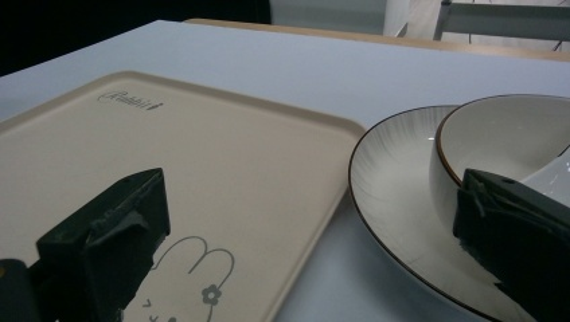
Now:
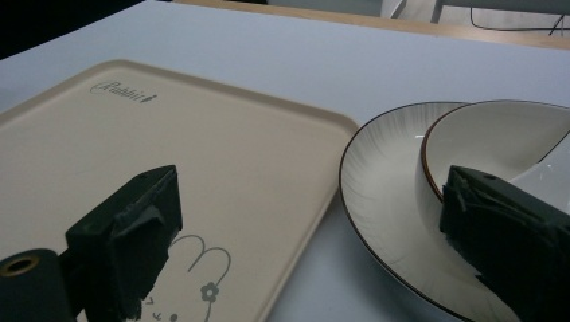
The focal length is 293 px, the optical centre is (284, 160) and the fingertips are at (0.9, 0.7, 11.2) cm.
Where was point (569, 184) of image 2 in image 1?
out of view
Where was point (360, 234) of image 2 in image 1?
[374, 232]
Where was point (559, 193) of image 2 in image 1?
out of view
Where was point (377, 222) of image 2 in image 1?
[389, 223]
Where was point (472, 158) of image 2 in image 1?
[486, 157]
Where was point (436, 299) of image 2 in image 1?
[458, 298]
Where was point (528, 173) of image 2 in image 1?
[546, 169]
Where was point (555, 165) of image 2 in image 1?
out of view
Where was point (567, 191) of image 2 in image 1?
out of view
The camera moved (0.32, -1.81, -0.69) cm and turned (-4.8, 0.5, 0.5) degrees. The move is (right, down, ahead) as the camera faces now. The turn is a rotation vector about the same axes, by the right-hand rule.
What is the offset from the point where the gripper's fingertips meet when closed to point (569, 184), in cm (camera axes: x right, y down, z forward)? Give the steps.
Match in image 1: out of view, so can't triangulate
Estimated depth ≈ 15.5 cm
Right of the camera = (x - centre x) × depth / focal length = (569 - 284) × 15.5 / 293 = 15.1 cm
Down from the camera = (y - centre y) × depth / focal length = (184 - 160) × 15.5 / 293 = 1.3 cm
From the fingertips = (right, down, depth) - fingertips = (15.1, 1.3, 15.5) - (0.9, 0.7, 11.2) = (14.2, 0.6, 4.3) cm
Between the fingers? no
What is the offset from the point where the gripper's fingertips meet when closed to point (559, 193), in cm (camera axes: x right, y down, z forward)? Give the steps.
Match in image 1: out of view, so can't triangulate
Estimated depth ≈ 15.7 cm
Right of the camera ≈ 14.9 cm
Down from the camera ≈ 1.8 cm
From the fingertips = (right, down, depth) - fingertips = (14.9, 1.8, 15.7) - (0.9, 0.7, 11.2) = (14.0, 1.1, 4.5) cm
Between the fingers? no
